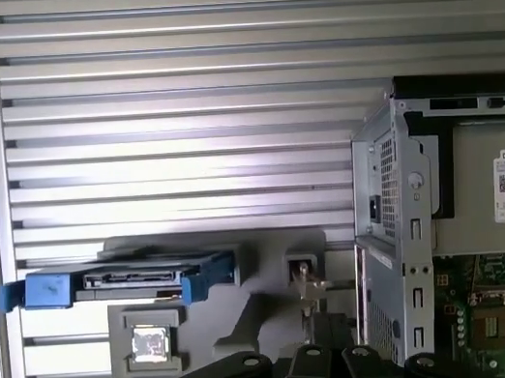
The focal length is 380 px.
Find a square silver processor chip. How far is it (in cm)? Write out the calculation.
Pixel: (151, 339)
Edges: (132, 344), (169, 344)
Apparent size = 169 - 132 = 37 px
True size ≈ 3.6 cm
Distance from the camera = focal length · true size / apparent size = 380 · 3.6 / 37 = 37.0 cm
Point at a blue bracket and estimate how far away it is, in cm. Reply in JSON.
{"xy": [216, 270], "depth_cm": 28.4}
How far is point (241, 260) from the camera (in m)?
0.352
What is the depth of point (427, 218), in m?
0.208
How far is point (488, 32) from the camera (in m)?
0.368
